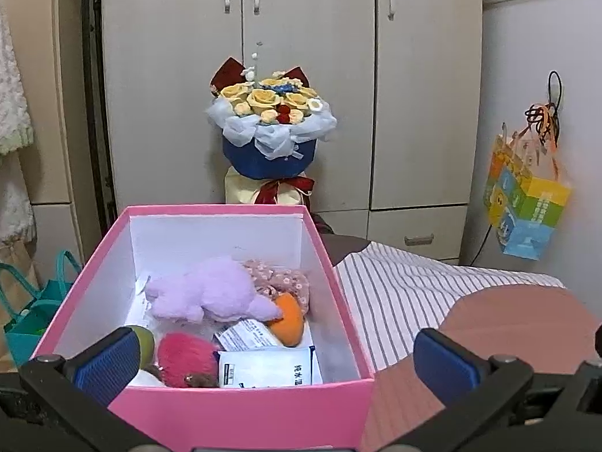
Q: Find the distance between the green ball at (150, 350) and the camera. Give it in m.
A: 0.36
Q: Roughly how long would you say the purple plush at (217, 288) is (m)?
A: 0.10
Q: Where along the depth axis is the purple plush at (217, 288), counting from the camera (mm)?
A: 379
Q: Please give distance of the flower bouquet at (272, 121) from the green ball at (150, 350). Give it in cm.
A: 55
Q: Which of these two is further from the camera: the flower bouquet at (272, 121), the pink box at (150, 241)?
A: flower bouquet
